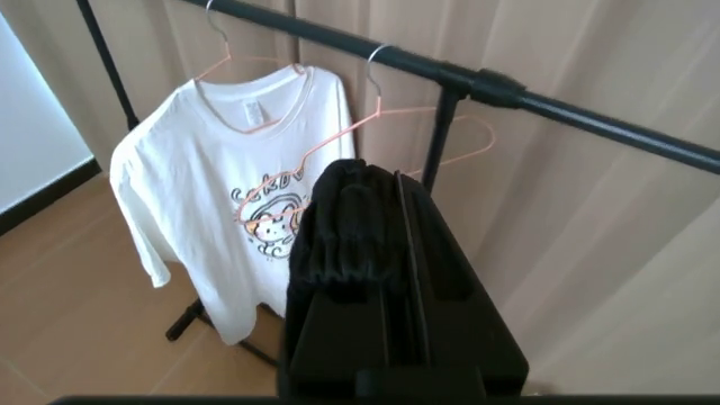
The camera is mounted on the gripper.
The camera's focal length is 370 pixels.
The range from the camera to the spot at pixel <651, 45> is 0.50 meters.
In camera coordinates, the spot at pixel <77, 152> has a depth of 1.78 meters.
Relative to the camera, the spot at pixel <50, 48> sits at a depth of 1.37 meters.
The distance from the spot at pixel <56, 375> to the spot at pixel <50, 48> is 1.21 meters.
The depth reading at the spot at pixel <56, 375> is 1.28 meters.
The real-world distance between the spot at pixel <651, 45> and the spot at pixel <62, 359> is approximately 1.87 meters.
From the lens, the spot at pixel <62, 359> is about 1.32 meters away.
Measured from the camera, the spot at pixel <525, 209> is 0.78 meters away.
